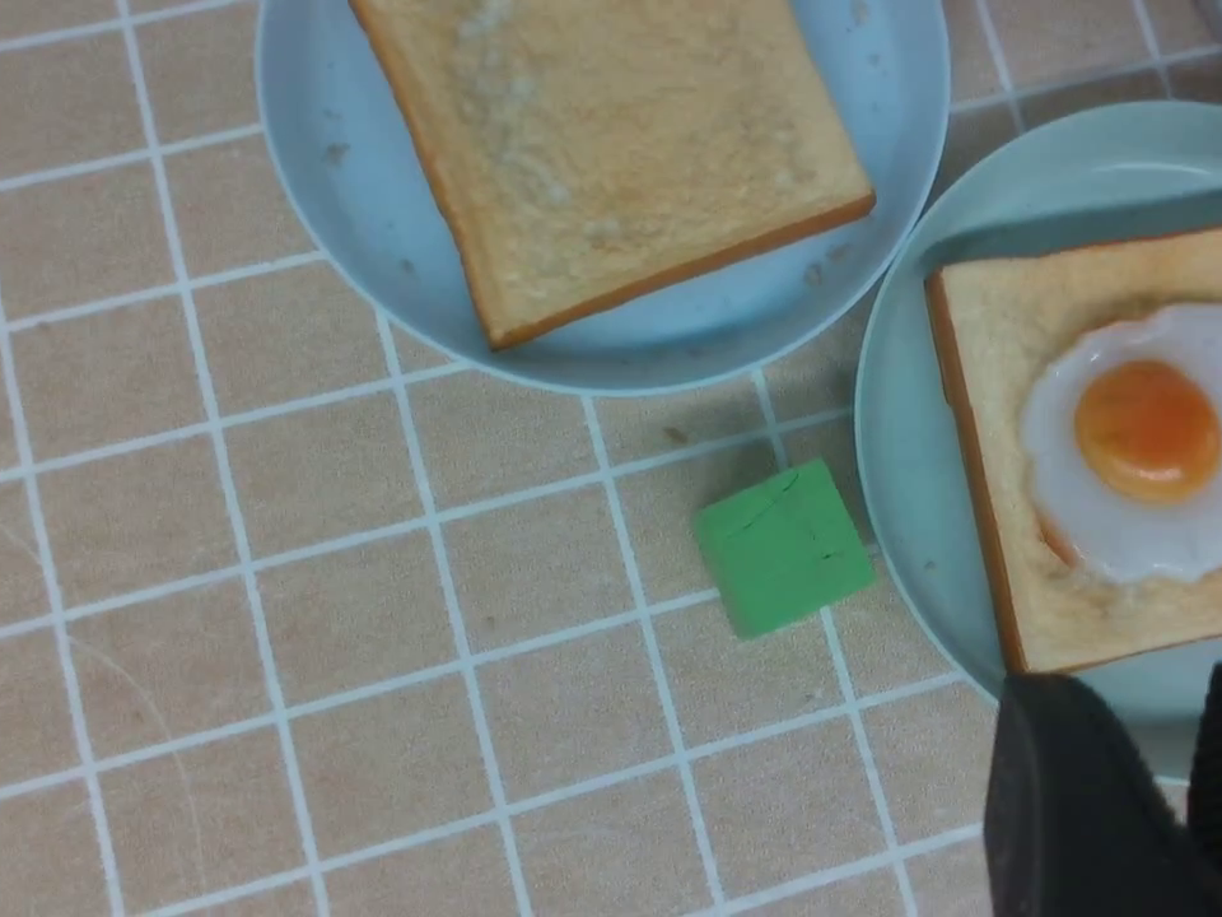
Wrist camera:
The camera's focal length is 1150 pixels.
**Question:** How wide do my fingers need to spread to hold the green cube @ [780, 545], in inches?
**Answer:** The green cube @ [780, 545]: about 1.5 inches.

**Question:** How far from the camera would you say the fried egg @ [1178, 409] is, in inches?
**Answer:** Somewhere near 12.1 inches.

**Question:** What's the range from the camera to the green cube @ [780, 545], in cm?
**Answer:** About 28.5 centimeters.

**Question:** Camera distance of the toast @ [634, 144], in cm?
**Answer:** The camera is 31.4 centimeters from the toast @ [634, 144].

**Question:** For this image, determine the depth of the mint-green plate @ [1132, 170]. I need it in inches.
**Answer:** Roughly 13.3 inches from the viewpoint.

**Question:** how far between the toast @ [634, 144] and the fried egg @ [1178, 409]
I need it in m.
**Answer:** Best guess: 0.162 meters.

